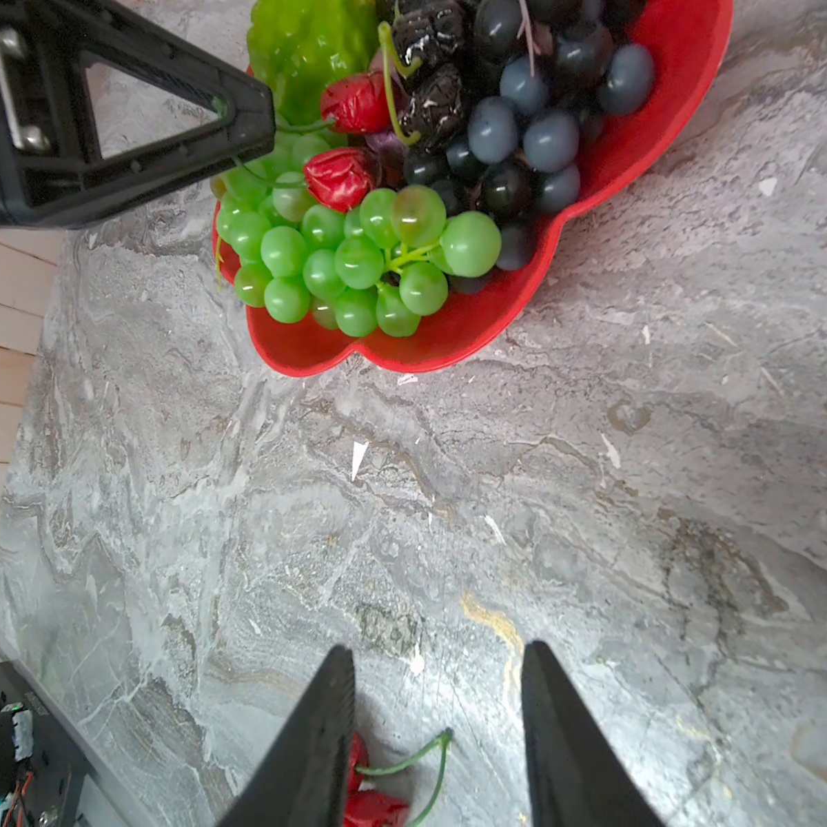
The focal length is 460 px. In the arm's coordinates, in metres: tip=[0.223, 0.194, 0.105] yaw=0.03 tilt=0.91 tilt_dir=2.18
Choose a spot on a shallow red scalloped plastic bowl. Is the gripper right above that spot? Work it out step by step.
Shallow red scalloped plastic bowl: at (681, 29)
Spot straight below the gripper: (572, 608)
Gap right in the picture ≈ 0.063 m
Gap up in the picture ≈ 0.161 m
Picture right, in the arm's axes = (cos(yaw), sin(yaw)) = (cos(0.03), sin(0.03)) = (1.000, 0.030)
Picture up, in the arm's axes = (-sin(yaw), cos(yaw)) = (-0.030, 1.000)
Move = gap right · picture right + gap up · picture up = 0.063 · (1.000, 0.030) + 0.161 · (-0.030, 1.000) = (0.058, 0.163) m
New position = tip + move = (0.223, 0.194) + (0.058, 0.163) = (0.281, 0.357) m
Distance to move = √(0.058² + 0.163²) = 0.173 m
Lined up (within 0.02 m)? 0.173 ≥ 0.02, so no
